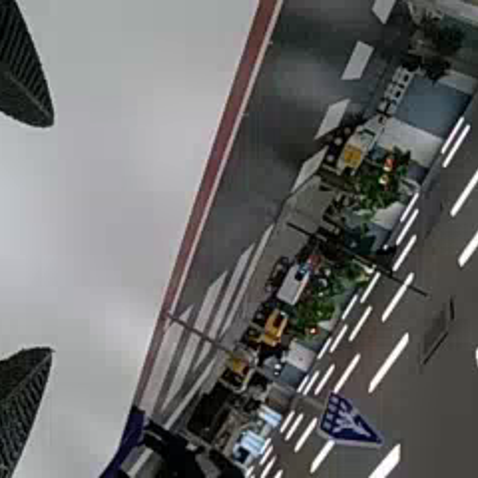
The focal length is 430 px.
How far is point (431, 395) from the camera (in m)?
4.50
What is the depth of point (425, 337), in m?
5.43
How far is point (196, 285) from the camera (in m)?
4.13
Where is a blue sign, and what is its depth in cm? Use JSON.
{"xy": [347, 429], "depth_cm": 318.7}
